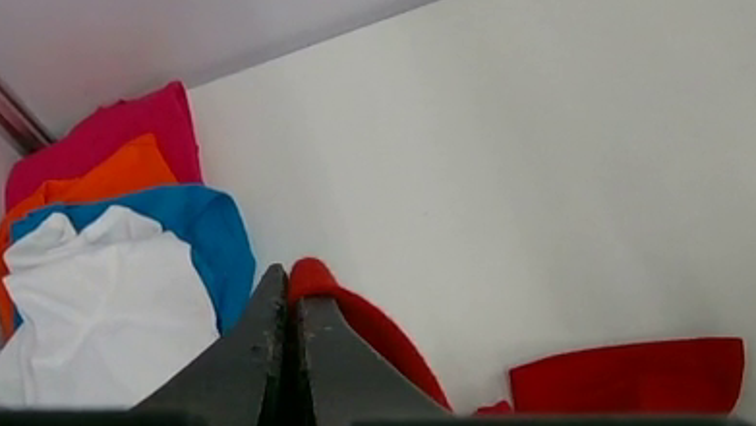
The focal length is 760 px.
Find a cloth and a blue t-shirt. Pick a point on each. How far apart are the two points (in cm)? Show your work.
Cloth: pixel (109, 293), depth ≈ 59.7 cm
Blue t-shirt: pixel (203, 215), depth ≈ 65.9 cm
Offset in the image plane ≈ 8.9 cm
Depth offset = 65.9 − 59.7 = 6.2 cm
Total distance = √(offset in the image plane² + depth offset²) = √(8.9² + 6.2²) = 10.8 cm
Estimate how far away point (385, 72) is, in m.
0.738
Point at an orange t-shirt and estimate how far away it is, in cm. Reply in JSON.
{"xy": [134, 167], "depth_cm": 70.0}
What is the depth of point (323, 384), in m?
0.087
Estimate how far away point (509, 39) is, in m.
0.722
